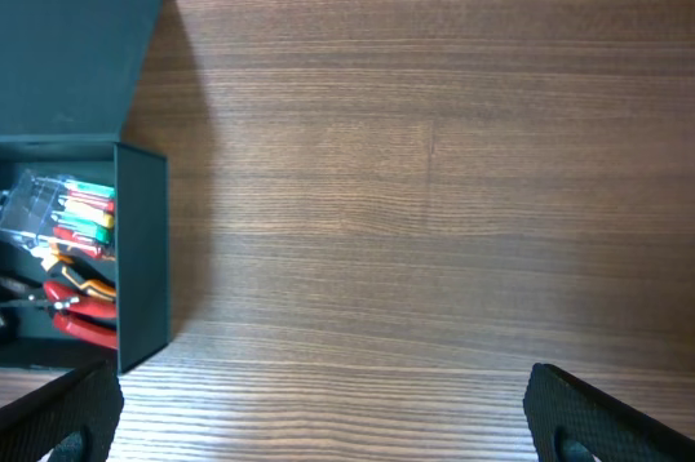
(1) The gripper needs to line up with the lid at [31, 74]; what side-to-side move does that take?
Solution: From here, 24.6 cm to the left.
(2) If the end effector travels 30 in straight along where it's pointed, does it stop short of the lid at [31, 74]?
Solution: no
